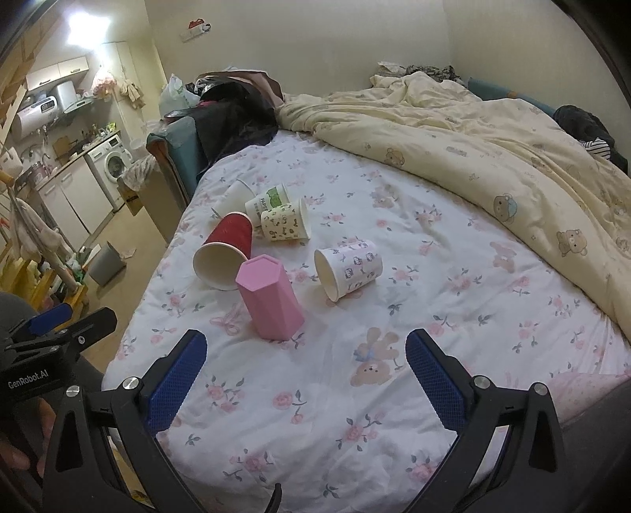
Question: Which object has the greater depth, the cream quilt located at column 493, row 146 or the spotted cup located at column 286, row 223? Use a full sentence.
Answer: Given the cream quilt located at column 493, row 146 and the spotted cup located at column 286, row 223, the farther one from the lens is the cream quilt.

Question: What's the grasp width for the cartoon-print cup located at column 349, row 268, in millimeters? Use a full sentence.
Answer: The cartoon-print cup located at column 349, row 268 is approximately 59 millimeters in width.

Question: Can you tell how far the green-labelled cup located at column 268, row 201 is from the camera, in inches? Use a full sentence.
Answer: Seen from the camera, the green-labelled cup located at column 268, row 201 lies at a depth of 17.0 inches.

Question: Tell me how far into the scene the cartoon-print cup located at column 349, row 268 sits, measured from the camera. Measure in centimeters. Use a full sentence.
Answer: The cartoon-print cup located at column 349, row 268 sits 28.7 centimeters from the camera.

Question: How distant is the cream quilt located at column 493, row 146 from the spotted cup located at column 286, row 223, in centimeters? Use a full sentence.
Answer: Going straight from the spotted cup located at column 286, row 223 to the cream quilt located at column 493, row 146 covers 59.2 centimeters.

